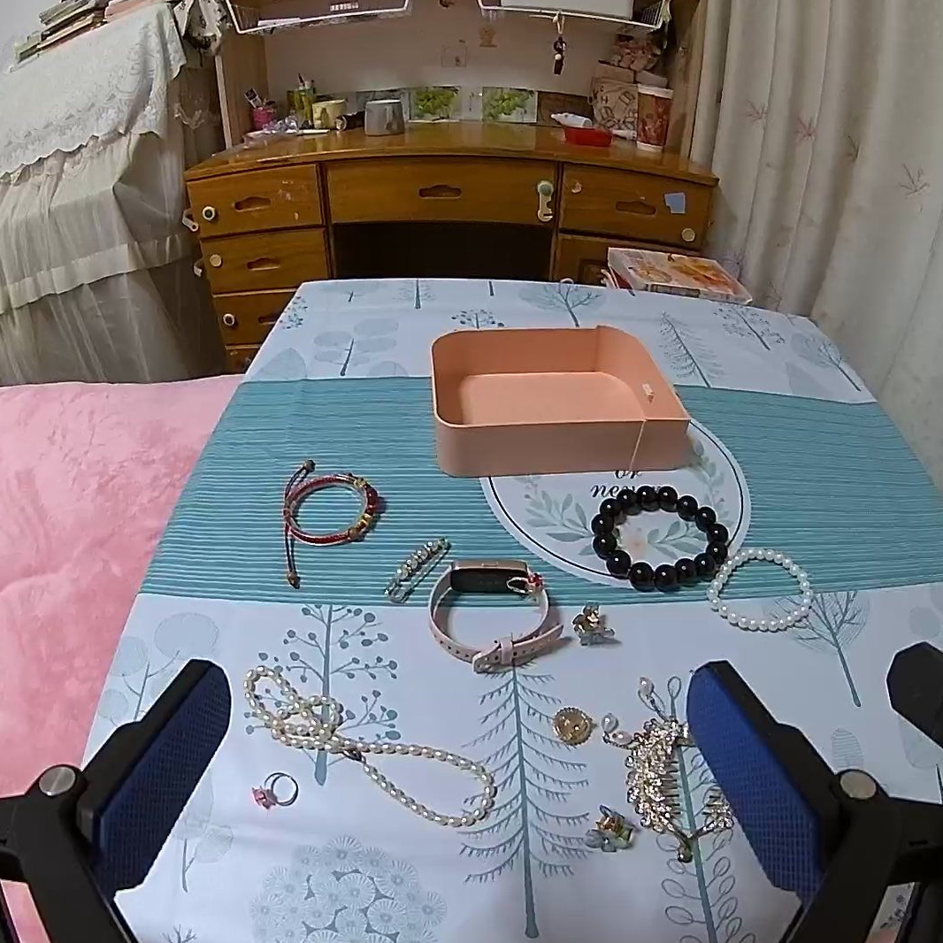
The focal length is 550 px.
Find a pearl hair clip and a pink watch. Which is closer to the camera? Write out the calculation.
Pearl hair clip: at (655, 788), depth ~ 22.8 cm
Pink watch: at (492, 577), depth ~ 30.5 cm
Depths: 22.8 < 30.5
Closer: pearl hair clip
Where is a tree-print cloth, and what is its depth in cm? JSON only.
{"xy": [334, 893], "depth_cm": 20.4}
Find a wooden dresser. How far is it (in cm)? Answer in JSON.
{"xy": [271, 210], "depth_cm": 102.6}
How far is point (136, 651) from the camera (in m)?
0.287
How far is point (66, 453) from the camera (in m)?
0.593
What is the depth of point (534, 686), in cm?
27.6
